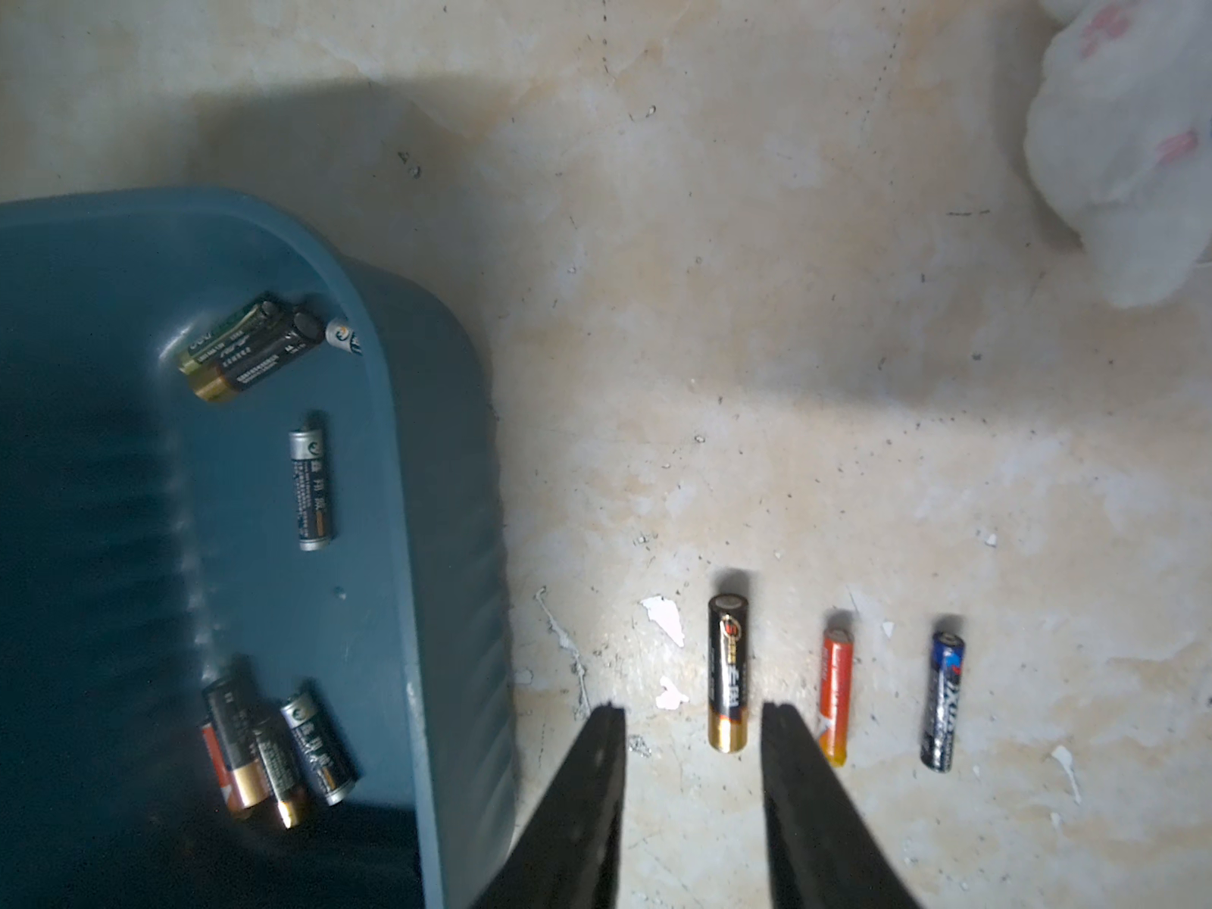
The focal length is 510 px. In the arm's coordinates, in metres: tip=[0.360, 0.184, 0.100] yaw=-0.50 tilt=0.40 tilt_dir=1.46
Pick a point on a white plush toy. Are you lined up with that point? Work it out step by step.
White plush toy: pixel (1188, 133)
Going straight down, the gripper lands at: (721, 576)
Offset right in the image ≈ 0.106 m
Offset up in the image ≈ 0.115 m
Image right, in the arm's axes = (cos(yaw), sin(yaw)) = (cos(-0.50), sin(-0.50)) = (0.878, -0.479)
Image up, in the arm's axes = (-sin(yaw), cos(yaw)) = (0.479, 0.878)
Move = offset right × image right + offset up × image up = 0.106 × (0.878, -0.479) + 0.115 × (0.479, 0.878) = (0.148, 0.050) m
Target = tip + move = (0.360, 0.184) + (0.148, 0.050) = (0.508, 0.234) m
Length of the move = √(0.148² + 0.050²) = 0.156 m
Lined up (within 0.02 m)? 0.156 ≥ 0.02, so no
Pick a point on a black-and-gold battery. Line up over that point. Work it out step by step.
Black-and-gold battery: pixel (728, 673)
Going straight down, the gripper lands at: (721, 576)
Offset right in the image ≈ 0.003 m
Offset up in the image ≈ -0.027 m
Image right, in the arm's axes = (cos(yaw), sin(yaw)) = (cos(-0.50), sin(-0.50)) = (0.878, -0.479)
Image up, in the arm's axes = (-sin(yaw), cos(yaw)) = (0.479, 0.878)
Move = offset right × image right + offset up × image up = 0.003 × (0.878, -0.479) + (-0.027) × (0.479, 0.878) = (-0.010, -0.025) m
Target = tip + move = (0.360, 0.184) + (-0.010, -0.025) = (0.350, 0.159) m
Length of the move = √((-0.010)² + (-0.025)²) = 0.027 m
Already lined up (within 0.02 m)? 0.027 ≥ 0.02, so no
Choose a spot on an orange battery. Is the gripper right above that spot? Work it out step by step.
Orange battery: pixel (834, 698)
Going straight down, the gripper lands at: (721, 576)
Offset right in the image ≈ 0.039 m
Offset up in the image ≈ -0.034 m
Image right, in the arm's axes = (cos(yaw), sin(yaw)) = (cos(-0.50), sin(-0.50)) = (0.878, -0.479)
Image up, in the arm's axes = (-sin(yaw), cos(yaw)) = (0.479, 0.878)
Move = offset right × image right + offset up × image up = 0.039 × (0.878, -0.479) + (-0.034) × (0.479, 0.878) = (0.018, -0.049) m
Target = tip + move = (0.360, 0.184) + (0.018, -0.049) = (0.378, 0.135) m
Length of the move = √(0.018² + (-0.049)²) = 0.052 m
Lined up (within 0.02 m)? 0.052 ≥ 0.02, so no
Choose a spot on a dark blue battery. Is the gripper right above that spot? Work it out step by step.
Dark blue battery: pixel (944, 701)
Going straight down, the gripper lands at: (721, 576)
Offset right in the image ≈ 0.074 m
Offset up in the image ≈ -0.033 m
Image right, in the arm's axes = (cos(yaw), sin(yaw)) = (cos(-0.50), sin(-0.50)) = (0.878, -0.479)
Image up, in the arm's axes = (-sin(yaw), cos(yaw)) = (0.479, 0.878)
Move = offset right × image right + offset up × image up = 0.074 × (0.878, -0.479) + (-0.033) × (0.479, 0.878) = (0.049, -0.064) m
Target = tip + move = (0.360, 0.184) + (0.049, -0.064) = (0.409, 0.120) m
Length of the move = √(0.049² + (-0.064)²) = 0.081 m
Lined up (within 0.02 m)? 0.081 ≥ 0.02, so no
